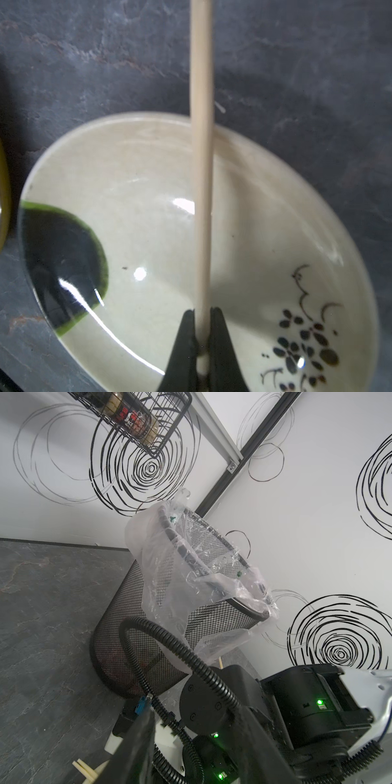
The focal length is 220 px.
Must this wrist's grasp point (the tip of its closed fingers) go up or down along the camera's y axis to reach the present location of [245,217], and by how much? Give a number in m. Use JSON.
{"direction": "up", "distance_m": 0.043}

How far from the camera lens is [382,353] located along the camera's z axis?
8.5cm

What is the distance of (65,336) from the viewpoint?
122mm

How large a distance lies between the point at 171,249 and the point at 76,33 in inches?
4.01

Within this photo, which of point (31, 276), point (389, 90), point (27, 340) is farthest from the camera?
point (27, 340)

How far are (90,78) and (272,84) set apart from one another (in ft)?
0.271

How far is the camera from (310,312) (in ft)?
0.268

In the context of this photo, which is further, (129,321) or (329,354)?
(129,321)

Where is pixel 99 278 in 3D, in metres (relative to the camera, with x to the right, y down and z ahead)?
(-0.052, 0.041, 0.120)

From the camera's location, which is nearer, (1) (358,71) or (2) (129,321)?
(1) (358,71)

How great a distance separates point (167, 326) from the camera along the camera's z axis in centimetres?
11.4

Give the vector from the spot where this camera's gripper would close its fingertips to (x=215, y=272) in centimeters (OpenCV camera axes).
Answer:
(0.5, -1.9, 0.0)

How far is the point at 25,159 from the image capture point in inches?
5.28

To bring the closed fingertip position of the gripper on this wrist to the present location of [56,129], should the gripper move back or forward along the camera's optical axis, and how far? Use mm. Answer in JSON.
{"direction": "forward", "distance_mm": 24}

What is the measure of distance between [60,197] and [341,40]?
0.404ft

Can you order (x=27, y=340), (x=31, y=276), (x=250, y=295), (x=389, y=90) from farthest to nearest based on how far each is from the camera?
1. (x=27, y=340)
2. (x=31, y=276)
3. (x=250, y=295)
4. (x=389, y=90)

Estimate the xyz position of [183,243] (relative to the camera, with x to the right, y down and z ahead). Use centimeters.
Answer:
(-0.6, 2.0, 9.8)

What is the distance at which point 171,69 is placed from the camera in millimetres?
89

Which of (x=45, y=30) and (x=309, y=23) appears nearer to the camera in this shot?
(x=309, y=23)

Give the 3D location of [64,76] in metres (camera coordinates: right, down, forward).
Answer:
(-0.065, -0.055, 0.110)

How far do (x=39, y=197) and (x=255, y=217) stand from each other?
96 millimetres

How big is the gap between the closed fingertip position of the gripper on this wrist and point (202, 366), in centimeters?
2.1

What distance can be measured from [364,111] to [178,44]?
0.070 m

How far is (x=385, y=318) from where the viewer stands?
3.19 inches

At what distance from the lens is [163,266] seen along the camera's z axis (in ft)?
0.346

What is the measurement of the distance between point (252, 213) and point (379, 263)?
4.9 cm

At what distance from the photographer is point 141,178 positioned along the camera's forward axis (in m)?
0.093
